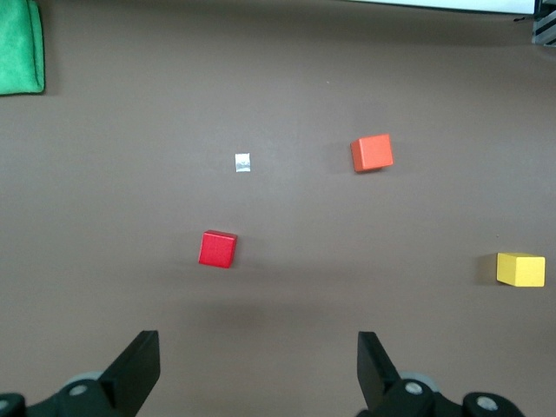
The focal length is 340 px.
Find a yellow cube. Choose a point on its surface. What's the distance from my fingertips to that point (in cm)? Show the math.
Where the fingertips would meet: at (259, 339), depth ≈ 16.4 cm
Yellow cube: at (518, 269), depth ≈ 54.6 cm
Ahead = object depth − fingertip depth = 54.6 − 16.4 = 38.2 cm
Right of the fingertips ≈ 39.9 cm
Down from the fingertips ≈ 3.2 cm
Total distance = √(ahead² + right² + down²) = √(38.2² + 39.9² + 3.2²) = 55.3 cm
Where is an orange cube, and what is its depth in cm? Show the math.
Position in the image: (371, 151)
Edges: (353, 155), (391, 149)
Size in the image = √((391 − 353)² + (155 − 149)²) = 38 px
Real size ≈ 5.9 cm
Distance from the camera = focal length × real size / size in the image = 340 × 5.9 / 38 = 52.8 cm
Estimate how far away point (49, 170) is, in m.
0.546
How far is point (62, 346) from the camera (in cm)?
55.7
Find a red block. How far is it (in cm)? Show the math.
Position in the image: (219, 243)
Edges: (214, 266), (220, 232)
Size in the image = √((220 − 214)² + (266 − 232)²) = 35 px
Real size ≈ 5.3 cm
Distance from the camera = focal length × real size / size in the image = 340 × 5.3 / 35 = 51.5 cm
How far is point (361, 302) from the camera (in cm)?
58.1
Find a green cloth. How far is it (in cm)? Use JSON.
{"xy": [22, 56], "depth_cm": 52.4}
